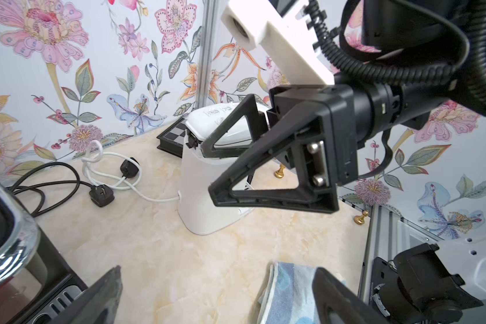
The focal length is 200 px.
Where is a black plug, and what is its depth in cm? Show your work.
Pixel: (102, 196)
Edge pixels: (98, 185), (105, 205)
Size in the image = sqrt((105 - 98)^2 + (205 - 185)^2) = 21 px
True size ≈ 4.6 cm
Depth = focal length * true size / size in the image = 200 * 4.6 / 21 = 43.8 cm
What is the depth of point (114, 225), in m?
0.41
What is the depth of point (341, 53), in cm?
14.3
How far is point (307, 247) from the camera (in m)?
0.46
